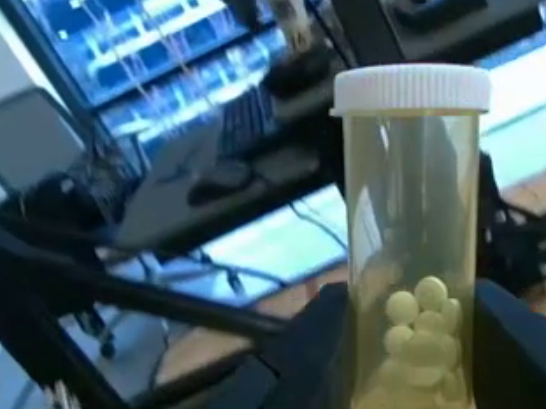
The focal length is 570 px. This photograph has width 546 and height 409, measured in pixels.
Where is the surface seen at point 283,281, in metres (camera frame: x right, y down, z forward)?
(0.016, 0.095, 0.707)

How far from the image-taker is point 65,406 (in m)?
0.512

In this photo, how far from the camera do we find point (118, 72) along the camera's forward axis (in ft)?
11.804

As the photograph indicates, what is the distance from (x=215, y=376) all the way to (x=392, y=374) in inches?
20.19

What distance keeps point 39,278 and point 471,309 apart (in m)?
0.446

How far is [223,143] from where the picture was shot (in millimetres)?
1060

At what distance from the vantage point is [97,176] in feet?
8.158

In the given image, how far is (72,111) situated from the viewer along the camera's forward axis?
11.688ft

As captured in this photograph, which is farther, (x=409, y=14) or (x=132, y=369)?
(x=132, y=369)

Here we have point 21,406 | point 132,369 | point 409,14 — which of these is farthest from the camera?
point 21,406

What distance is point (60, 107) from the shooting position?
2717 millimetres

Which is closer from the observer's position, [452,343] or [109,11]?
[452,343]

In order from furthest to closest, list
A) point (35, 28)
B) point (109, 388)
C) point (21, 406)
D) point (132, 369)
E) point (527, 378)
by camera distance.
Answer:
point (35, 28)
point (21, 406)
point (132, 369)
point (109, 388)
point (527, 378)

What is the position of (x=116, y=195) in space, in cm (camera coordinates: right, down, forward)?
(-63.2, -3.6, 247.3)

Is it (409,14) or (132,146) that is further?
(132,146)

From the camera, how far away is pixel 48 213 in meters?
2.243

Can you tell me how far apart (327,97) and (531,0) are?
1.063 ft

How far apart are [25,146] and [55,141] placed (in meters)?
0.141

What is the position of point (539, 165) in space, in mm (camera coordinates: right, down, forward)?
(1155, -168, 2314)

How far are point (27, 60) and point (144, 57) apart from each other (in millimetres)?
632

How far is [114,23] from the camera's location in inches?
138.03

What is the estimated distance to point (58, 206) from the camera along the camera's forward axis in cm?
226.3

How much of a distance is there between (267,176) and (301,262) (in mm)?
180
